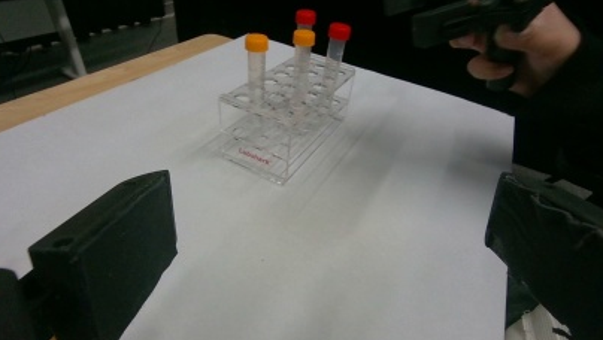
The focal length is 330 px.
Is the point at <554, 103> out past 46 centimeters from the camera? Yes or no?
No
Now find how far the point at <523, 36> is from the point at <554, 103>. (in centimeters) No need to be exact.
About 8 centimeters
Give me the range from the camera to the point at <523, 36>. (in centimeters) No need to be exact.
About 27 centimeters
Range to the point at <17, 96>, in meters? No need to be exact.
About 1.49 meters
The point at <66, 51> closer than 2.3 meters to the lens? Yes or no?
Yes
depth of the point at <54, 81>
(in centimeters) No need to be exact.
About 162 centimeters
